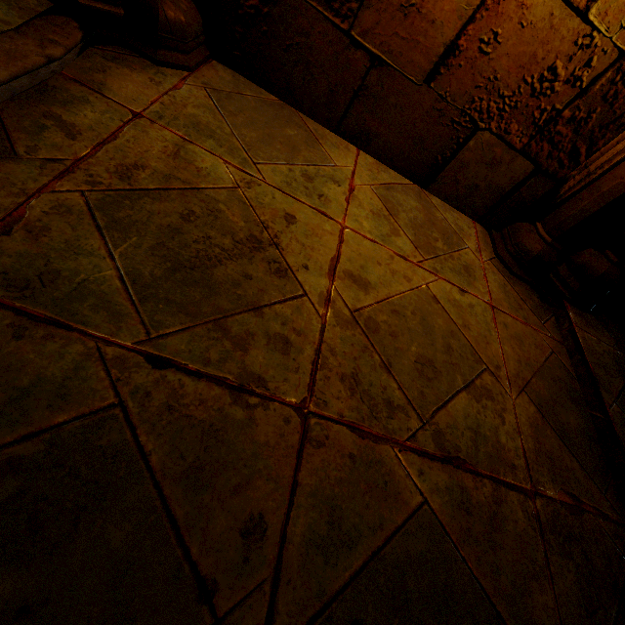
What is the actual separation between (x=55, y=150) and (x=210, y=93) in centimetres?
101

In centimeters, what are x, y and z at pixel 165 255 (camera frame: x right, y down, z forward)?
(-56, -22, 118)

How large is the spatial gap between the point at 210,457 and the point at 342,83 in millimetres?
2282

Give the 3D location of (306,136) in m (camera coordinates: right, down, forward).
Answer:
(-0.04, -1.18, 2.09)

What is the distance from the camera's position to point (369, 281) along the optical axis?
1.64 metres

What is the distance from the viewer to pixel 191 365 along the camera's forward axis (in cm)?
103

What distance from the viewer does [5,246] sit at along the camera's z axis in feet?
3.14

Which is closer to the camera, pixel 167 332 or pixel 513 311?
pixel 167 332

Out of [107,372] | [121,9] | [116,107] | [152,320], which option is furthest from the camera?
[121,9]

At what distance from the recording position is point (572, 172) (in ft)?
7.22

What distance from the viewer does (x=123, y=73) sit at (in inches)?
62.7

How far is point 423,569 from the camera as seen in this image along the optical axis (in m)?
1.03

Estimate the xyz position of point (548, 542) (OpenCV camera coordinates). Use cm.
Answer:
(99, 96, 131)

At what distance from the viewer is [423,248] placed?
204 cm

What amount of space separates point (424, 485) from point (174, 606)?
873mm

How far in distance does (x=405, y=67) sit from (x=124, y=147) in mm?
1695

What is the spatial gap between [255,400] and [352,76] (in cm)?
209

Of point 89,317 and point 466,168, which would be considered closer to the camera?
point 89,317

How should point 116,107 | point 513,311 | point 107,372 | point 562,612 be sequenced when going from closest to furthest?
1. point 107,372
2. point 562,612
3. point 116,107
4. point 513,311

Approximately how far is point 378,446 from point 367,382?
0.82ft

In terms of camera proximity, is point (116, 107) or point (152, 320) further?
point (116, 107)

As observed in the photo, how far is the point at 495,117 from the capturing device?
6.68ft

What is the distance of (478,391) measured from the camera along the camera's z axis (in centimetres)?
158
